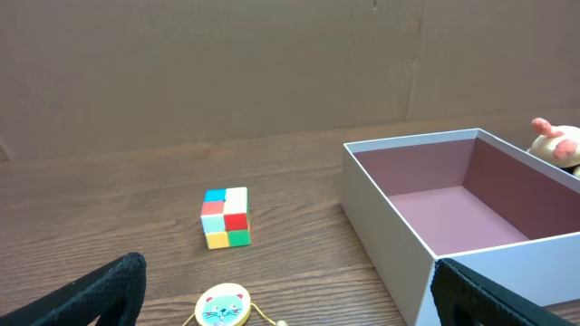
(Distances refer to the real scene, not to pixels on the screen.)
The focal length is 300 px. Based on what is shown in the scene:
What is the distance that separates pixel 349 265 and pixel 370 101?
0.407m

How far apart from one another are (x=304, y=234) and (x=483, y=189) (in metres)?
0.250

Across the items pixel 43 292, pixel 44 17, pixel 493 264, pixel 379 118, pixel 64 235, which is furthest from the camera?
pixel 379 118

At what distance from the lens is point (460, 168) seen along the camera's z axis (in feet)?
1.355

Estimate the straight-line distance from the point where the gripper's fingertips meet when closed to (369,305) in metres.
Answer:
0.214

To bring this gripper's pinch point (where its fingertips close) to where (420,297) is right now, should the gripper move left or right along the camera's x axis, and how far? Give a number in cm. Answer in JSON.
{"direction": "right", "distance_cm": 10.0}

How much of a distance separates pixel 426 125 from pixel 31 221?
71.1 cm

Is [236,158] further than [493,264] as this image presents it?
Yes

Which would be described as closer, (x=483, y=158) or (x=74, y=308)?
(x=74, y=308)

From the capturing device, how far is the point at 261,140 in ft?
1.962

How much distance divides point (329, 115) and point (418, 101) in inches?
7.99

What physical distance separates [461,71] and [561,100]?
0.307 meters

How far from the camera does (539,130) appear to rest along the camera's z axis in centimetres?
43.6

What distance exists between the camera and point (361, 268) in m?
0.309

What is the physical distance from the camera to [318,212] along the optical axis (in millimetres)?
393

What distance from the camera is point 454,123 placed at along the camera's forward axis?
638mm

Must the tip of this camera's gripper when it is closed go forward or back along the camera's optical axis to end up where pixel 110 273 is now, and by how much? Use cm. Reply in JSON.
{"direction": "back", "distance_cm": 1.8}

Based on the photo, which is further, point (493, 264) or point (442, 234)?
point (442, 234)

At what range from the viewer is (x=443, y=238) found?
0.340m

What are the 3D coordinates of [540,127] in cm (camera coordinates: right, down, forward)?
(37.1, -5.5, 43.2)

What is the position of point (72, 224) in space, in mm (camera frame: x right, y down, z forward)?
(-292, 80, 389)

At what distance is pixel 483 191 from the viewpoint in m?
0.394

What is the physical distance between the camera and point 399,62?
1.951ft

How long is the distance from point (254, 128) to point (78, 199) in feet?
1.057

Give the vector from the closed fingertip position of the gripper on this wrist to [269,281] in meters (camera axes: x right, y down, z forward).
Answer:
(-0.021, 0.085, 0.203)

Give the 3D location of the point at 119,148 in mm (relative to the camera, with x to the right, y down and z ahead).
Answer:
(-339, -32, 577)

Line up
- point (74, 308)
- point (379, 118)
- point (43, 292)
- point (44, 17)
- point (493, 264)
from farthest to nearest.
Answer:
1. point (379, 118)
2. point (44, 17)
3. point (43, 292)
4. point (493, 264)
5. point (74, 308)
